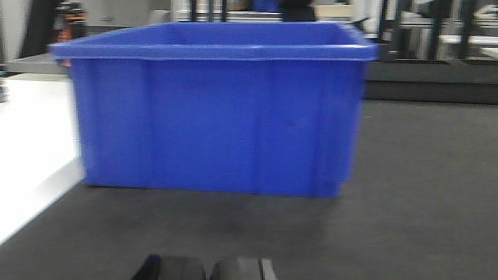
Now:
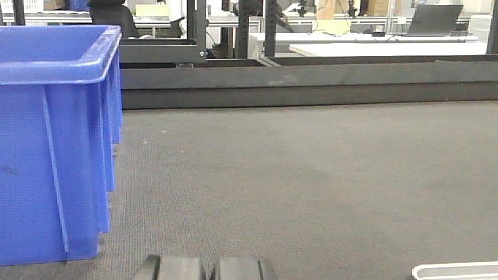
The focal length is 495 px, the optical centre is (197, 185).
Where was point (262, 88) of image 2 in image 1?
[462, 84]
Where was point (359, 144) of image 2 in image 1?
out of view
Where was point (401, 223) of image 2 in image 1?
out of view
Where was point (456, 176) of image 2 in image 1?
out of view
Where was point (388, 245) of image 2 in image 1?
out of view
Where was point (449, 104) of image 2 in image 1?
out of view
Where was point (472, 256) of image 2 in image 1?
out of view
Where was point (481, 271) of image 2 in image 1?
out of view
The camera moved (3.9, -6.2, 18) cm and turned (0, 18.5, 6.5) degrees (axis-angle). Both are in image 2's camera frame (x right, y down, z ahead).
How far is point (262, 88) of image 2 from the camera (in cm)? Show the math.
Same point in image 1: (462, 84)
Lens distortion: small
With the camera's turn undone = (462, 84) rotated by (0, -18.5, -6.5) degrees = (270, 77)
Disparity in y = 77 − 88 = -11 px
Pixels from centre = 77 − 185 = -108 px
Depth = (focal length × move down − pixels from centre × move ahead) ÷ disparity = (495 × (-6.2) − (-108) × 18) ÷ (-11) = (-3069 − (-1944)) ÷ (-11) = -1125 ÷ (-11) = 102.3 cm
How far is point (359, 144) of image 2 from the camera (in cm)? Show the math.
Same point in image 1: out of view, so can't triangulate
Depth ≈ 77.2 cm
